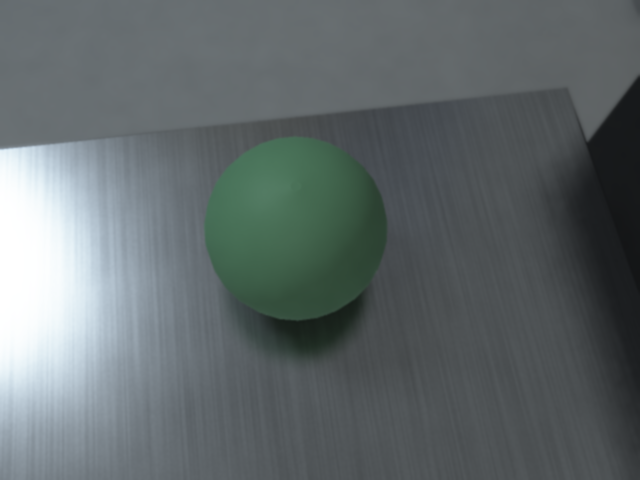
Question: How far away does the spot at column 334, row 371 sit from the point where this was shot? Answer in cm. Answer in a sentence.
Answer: Judging by eye, the spot at column 334, row 371 is 21.6 cm from the camera.

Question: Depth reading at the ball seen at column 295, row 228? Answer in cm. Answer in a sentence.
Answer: The camera's distance to the ball seen at column 295, row 228 comes out to 17.6 cm.

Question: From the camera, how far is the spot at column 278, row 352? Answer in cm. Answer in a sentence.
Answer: Measured from the camera, the spot at column 278, row 352 is 21.8 cm away.

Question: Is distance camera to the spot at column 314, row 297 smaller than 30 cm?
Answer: Yes

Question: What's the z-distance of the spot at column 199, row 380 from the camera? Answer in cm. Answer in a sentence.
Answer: Looking through the camera, the spot at column 199, row 380 is about 21.3 cm away.

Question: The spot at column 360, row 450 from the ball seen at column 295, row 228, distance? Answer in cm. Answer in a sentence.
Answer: distance from the spot at column 360, row 450 to the ball seen at column 295, row 228 is roughly 7.8 cm

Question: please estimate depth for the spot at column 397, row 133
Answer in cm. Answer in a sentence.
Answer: Seen from the camera, the spot at column 397, row 133 lies at a depth of 25.3 cm.

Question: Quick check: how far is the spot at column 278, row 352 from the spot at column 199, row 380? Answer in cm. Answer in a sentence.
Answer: A straight line from the spot at column 278, row 352 to the spot at column 199, row 380 would be 2.7 cm long.

